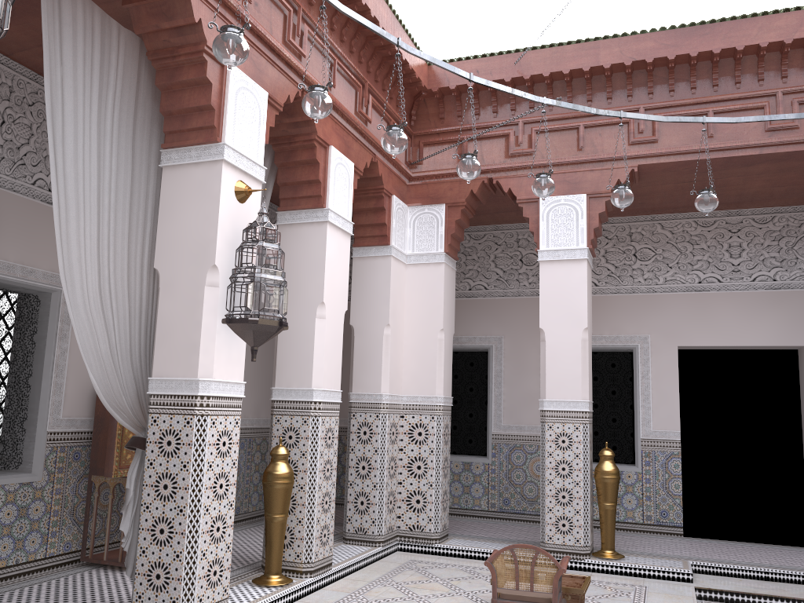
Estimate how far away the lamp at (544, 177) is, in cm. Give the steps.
Endpoints: (541, 104), (550, 195)
True size ≈ 31.6 cm
Apparent size = √((550 - 541)² + (195 - 104)²) = 91 px
Focal length ≈ 700 px
Depth = focal length × true size / apparent size = 700 × 31.6 / 91 = 243.1 cm
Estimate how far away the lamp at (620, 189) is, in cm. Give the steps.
Endpoints: (620, 117), (632, 202)
True size ≈ 30.8 cm
Apparent size = √((632 - 620)² + (202 - 117)²) = 86 px
Depth = focal length × true size / apparent size = 700 × 30.8 / 86 = 250.7 cm
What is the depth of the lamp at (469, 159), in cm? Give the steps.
Endpoints: (469, 81), (477, 176)
True size ≈ 30.7 cm
Apparent size = √((477 - 469)² + (176 - 81)²) = 95 px
Depth = focal length × true size / apparent size = 700 × 30.7 / 95 = 226.2 cm
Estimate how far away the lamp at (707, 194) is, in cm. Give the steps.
Endpoints: (703, 116), (716, 208)
True size ≈ 33.4 cm
Apparent size = √((716 - 703)² + (208 - 116)²) = 93 px
Depth = focal length × true size / apparent size = 700 × 33.4 / 93 = 251.4 cm
